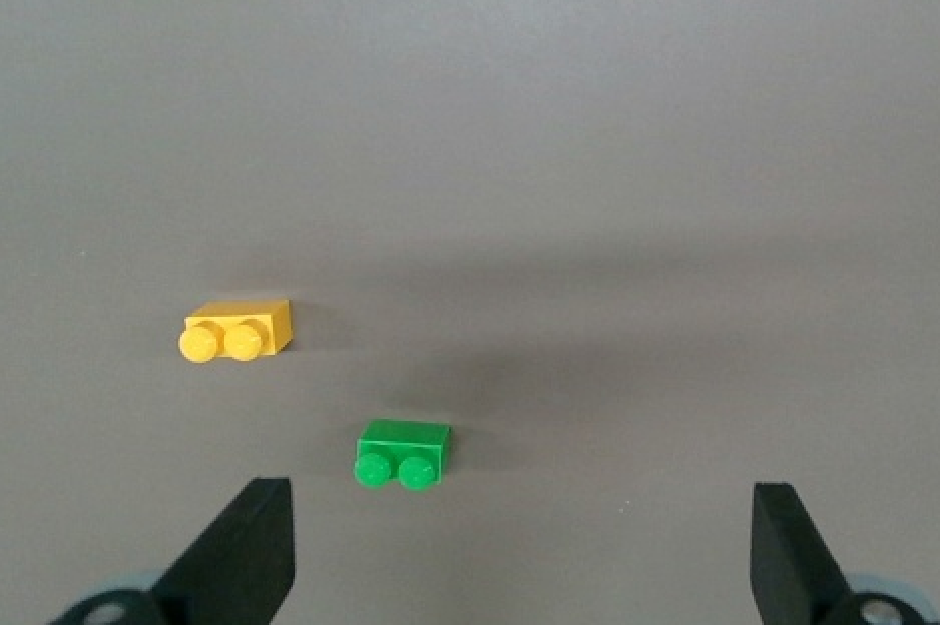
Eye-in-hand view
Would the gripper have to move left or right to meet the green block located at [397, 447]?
left
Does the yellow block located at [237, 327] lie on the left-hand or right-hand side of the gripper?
left
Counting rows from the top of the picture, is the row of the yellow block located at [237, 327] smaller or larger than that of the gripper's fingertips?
smaller
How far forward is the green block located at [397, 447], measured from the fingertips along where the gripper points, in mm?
396 mm
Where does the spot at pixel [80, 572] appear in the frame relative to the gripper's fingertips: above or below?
below
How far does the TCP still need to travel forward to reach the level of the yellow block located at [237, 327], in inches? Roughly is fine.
15 in
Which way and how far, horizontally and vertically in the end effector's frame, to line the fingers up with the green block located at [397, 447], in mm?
122 mm left / 153 mm down
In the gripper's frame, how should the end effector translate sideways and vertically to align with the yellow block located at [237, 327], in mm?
230 mm left / 58 mm down
